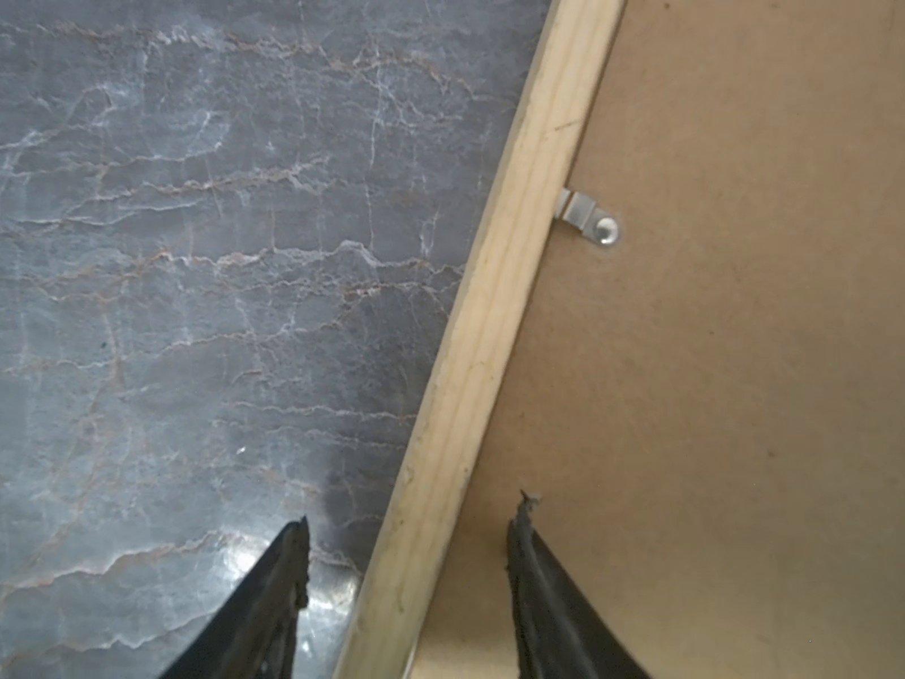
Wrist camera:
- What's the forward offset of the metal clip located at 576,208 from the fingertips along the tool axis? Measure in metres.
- 0.037 m
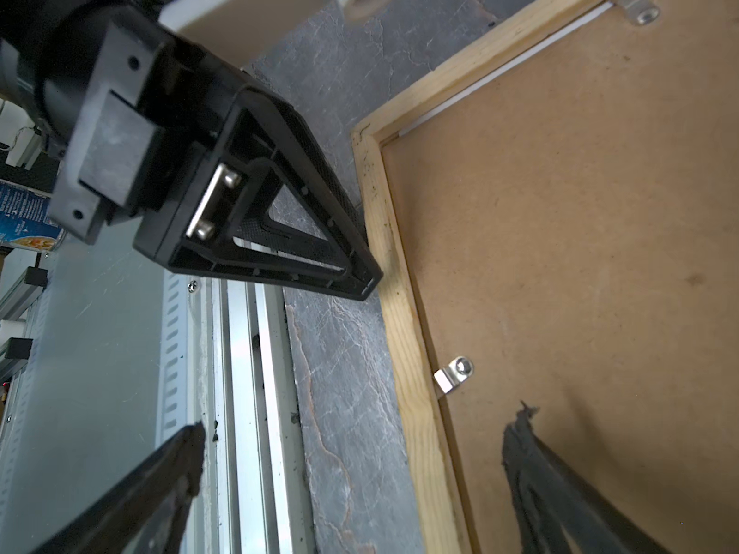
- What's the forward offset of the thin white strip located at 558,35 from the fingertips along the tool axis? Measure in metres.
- 0.110 m
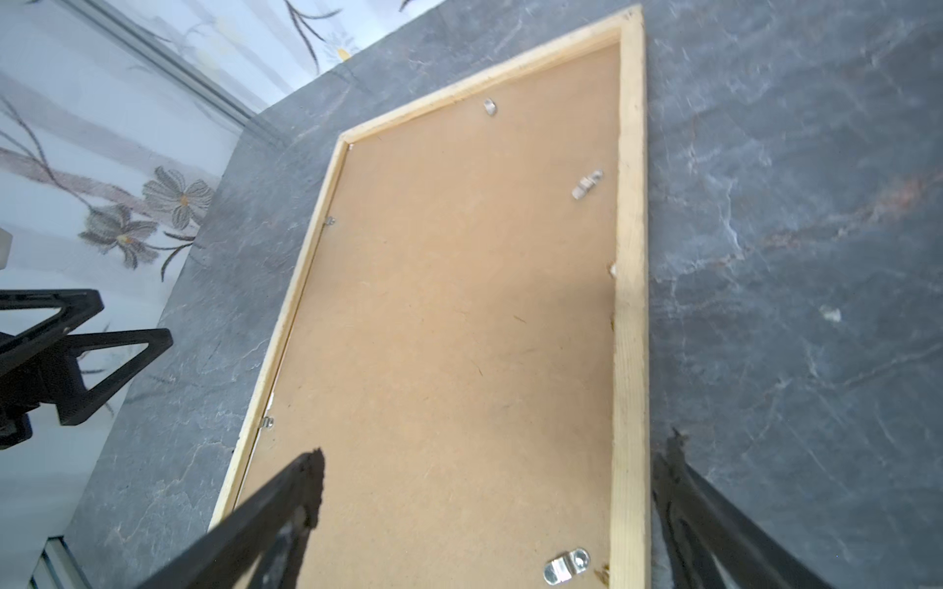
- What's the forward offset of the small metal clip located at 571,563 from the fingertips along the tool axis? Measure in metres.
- 0.021 m
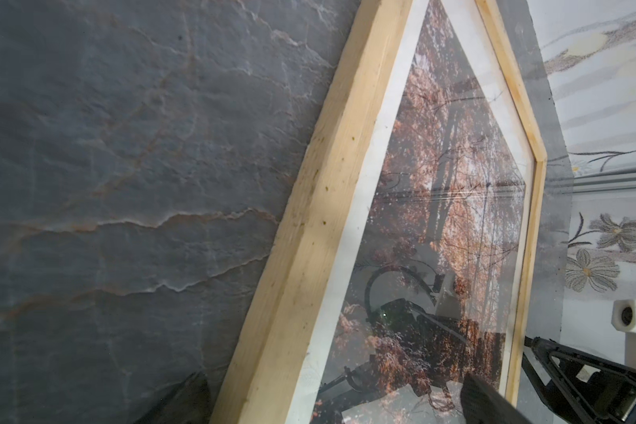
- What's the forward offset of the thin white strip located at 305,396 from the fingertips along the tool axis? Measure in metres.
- 0.013 m
